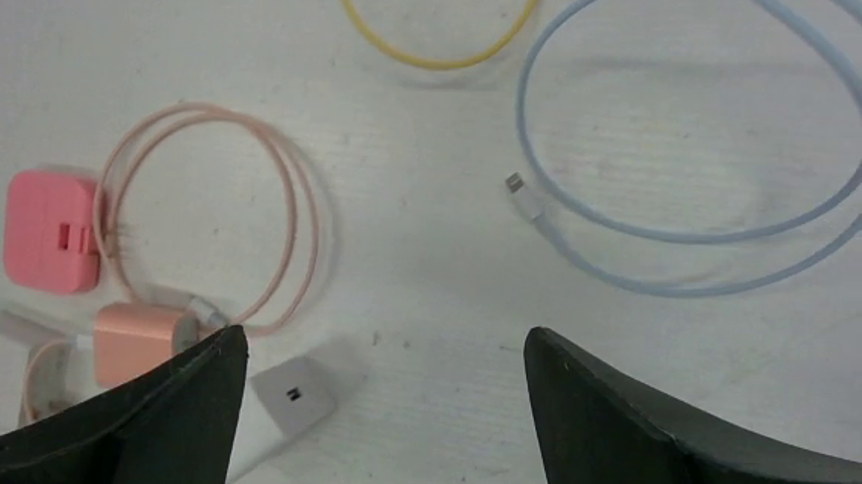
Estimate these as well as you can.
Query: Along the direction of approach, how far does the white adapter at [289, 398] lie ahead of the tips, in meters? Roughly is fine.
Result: 0.04 meters ahead.
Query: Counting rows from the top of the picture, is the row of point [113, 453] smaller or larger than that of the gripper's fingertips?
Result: The row number is larger for point [113, 453].
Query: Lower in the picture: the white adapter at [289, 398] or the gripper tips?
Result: The white adapter at [289, 398] is lower in the picture.
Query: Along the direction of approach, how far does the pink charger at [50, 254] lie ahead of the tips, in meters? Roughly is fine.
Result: 0.13 meters ahead.
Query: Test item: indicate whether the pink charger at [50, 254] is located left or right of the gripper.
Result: The answer is left.
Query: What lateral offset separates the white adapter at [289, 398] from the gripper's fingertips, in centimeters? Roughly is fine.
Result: My estimate is 4 centimeters left.
